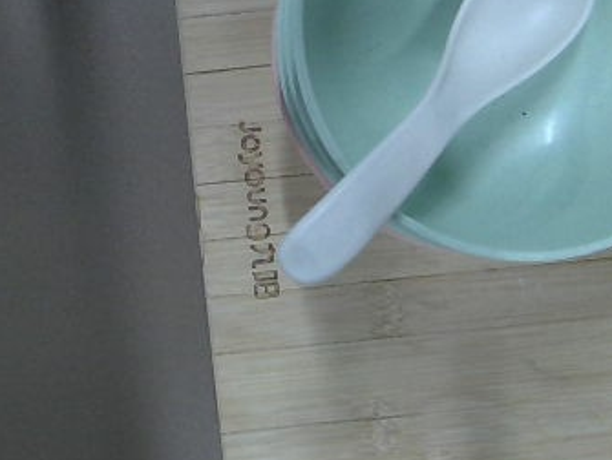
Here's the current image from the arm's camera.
- the spot at pixel column 309, row 373 behind the spot at pixel column 596, row 50 (depth): 2.0 inches
- camera depth of the spot at pixel column 481, row 97: 10.4 inches
- the spot at pixel column 66, row 435 depth (from camera): 13.3 inches
- viewer distance to the spot at pixel column 384, row 26: 11.1 inches
